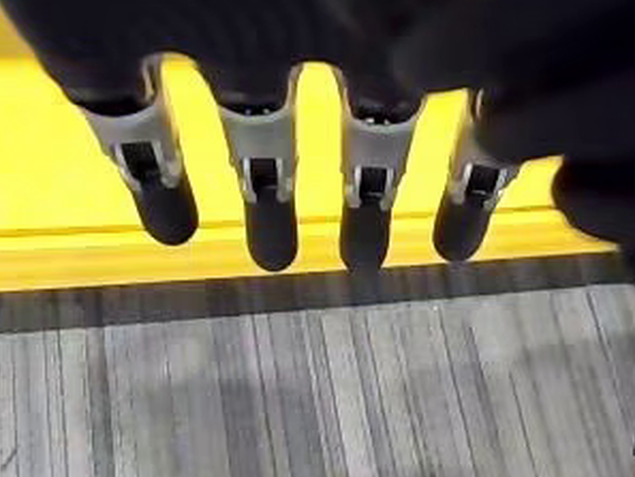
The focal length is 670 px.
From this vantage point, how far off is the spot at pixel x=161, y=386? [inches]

22.1 in

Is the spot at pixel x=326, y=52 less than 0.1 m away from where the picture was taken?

yes

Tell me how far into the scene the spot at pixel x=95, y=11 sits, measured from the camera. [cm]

8.4 cm

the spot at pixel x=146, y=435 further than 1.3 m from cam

no

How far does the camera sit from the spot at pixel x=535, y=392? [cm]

59.6 cm

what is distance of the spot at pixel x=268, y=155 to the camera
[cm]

15.4 cm

